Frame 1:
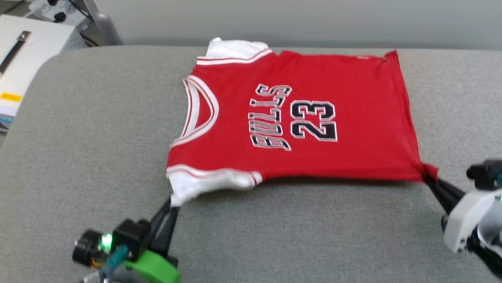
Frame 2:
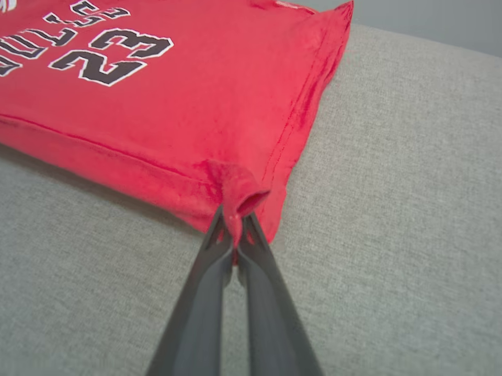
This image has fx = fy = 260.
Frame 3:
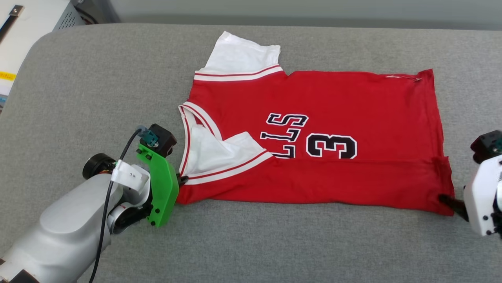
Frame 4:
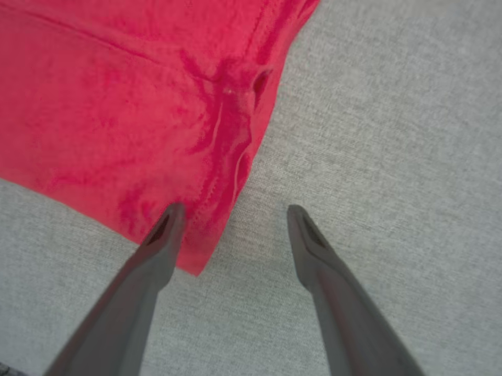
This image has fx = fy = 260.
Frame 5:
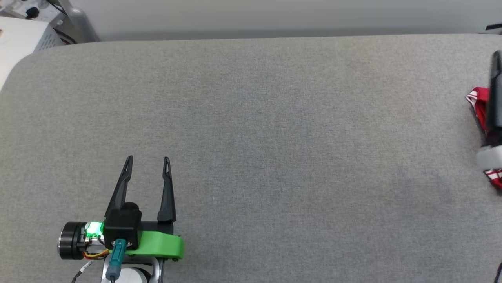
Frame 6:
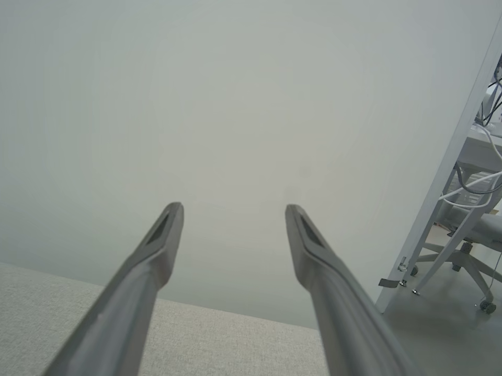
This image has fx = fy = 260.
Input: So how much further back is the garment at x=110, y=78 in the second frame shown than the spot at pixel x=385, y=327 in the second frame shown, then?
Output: Approximately 2.3 inches.
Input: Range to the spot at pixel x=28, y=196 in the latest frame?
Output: Approximately 21.9 inches.
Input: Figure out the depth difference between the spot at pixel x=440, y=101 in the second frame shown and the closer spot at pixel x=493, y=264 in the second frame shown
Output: Approximately 2.5 inches.
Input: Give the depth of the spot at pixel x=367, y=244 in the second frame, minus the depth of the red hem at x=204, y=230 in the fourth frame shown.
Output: 1.4 inches.
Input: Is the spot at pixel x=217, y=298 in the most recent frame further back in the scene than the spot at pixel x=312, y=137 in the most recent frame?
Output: Yes.
